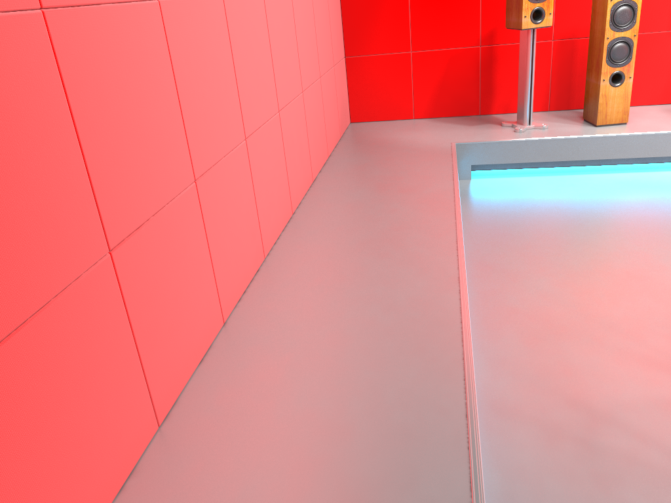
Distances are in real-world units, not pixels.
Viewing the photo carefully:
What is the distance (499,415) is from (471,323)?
530 mm

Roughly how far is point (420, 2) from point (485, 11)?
468 millimetres

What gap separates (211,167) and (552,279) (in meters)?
1.54

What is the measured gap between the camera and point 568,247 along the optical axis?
2785mm

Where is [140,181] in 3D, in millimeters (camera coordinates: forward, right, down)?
(1421, -477, -172)

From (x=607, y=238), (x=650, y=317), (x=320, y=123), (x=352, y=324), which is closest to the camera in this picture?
(x=352, y=324)

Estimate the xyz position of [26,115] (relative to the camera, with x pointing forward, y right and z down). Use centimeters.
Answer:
(104, -55, -24)

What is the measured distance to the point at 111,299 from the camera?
1288mm

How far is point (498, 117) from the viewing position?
431cm

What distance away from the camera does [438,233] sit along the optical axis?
8.08ft

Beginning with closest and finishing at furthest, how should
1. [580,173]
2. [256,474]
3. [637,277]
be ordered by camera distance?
[256,474] → [637,277] → [580,173]

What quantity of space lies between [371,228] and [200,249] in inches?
39.3

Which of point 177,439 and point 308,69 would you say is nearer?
point 177,439

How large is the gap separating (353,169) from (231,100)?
1470 mm

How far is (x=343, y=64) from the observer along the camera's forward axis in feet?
14.3

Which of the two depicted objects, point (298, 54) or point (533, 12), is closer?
point (298, 54)

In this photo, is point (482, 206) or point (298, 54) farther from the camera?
point (482, 206)

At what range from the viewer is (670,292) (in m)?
2.33

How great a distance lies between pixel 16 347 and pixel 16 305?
0.24ft

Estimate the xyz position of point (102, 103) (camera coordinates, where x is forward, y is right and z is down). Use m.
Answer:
(1.27, -0.51, -0.32)

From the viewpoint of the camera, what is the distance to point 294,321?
1913 mm

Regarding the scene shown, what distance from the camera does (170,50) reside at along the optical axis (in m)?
1.59

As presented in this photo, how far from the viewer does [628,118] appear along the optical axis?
3768 mm
